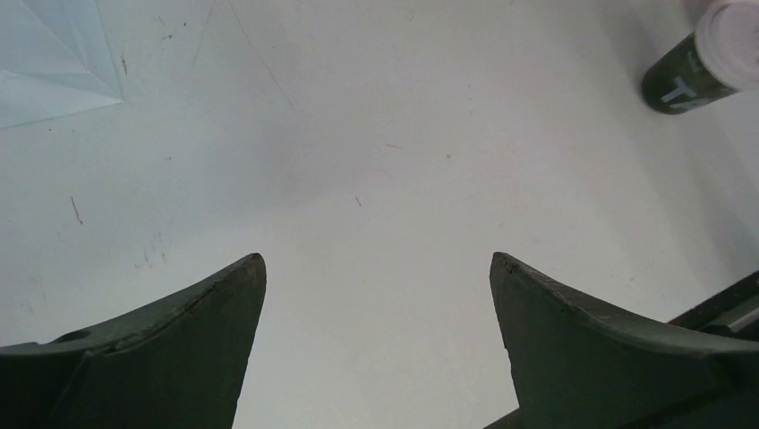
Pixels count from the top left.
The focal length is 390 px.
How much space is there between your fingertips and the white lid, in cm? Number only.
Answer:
42.7
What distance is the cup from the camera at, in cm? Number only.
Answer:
36.8
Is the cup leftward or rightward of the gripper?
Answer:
right
